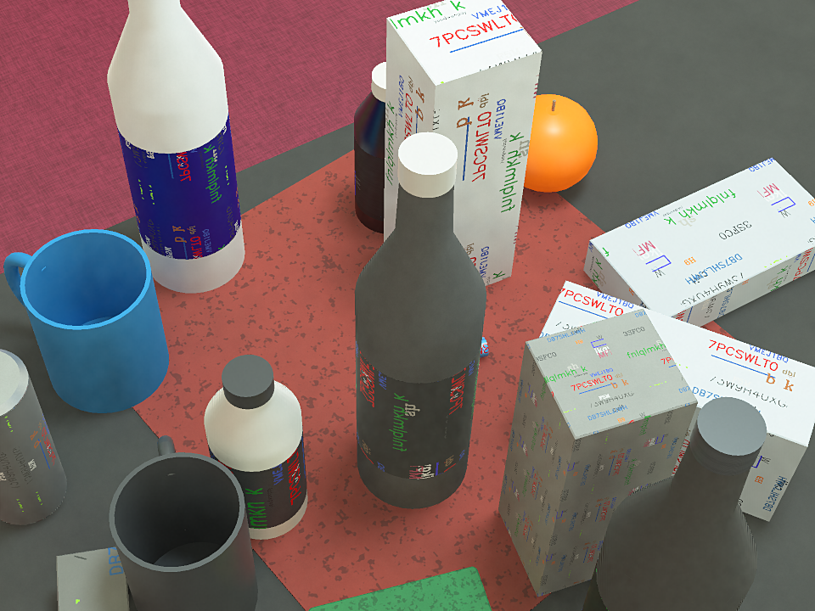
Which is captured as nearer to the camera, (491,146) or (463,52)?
(463,52)

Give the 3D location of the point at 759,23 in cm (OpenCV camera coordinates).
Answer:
(32.2, -25.8, 118.8)

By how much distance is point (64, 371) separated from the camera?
879mm

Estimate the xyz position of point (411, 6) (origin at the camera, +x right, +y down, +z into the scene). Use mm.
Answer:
(7, -533, 2315)

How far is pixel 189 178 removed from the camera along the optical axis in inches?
34.77

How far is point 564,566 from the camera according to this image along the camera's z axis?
0.811 m

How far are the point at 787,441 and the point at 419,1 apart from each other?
1661mm

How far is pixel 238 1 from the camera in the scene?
7.586 ft

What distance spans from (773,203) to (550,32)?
1.342 metres

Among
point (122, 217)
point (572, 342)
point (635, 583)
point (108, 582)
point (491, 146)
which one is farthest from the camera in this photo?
point (122, 217)

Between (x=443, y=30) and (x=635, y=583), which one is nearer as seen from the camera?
(x=635, y=583)

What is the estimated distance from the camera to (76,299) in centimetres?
93.2

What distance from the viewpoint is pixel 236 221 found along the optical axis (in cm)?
95.6

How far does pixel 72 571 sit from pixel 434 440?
0.236 metres

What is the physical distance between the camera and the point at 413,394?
2.503 ft

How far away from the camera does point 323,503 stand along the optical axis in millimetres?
873

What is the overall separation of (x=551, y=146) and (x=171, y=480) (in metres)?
0.401
